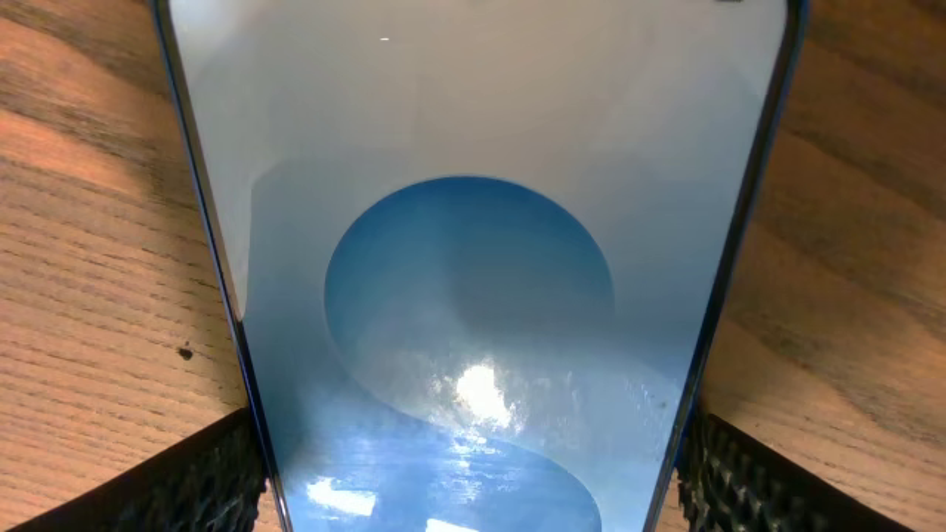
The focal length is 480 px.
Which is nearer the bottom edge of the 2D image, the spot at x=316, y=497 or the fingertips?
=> the spot at x=316, y=497
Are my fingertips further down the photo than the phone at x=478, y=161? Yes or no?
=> yes
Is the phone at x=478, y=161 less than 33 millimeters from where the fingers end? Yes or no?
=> no
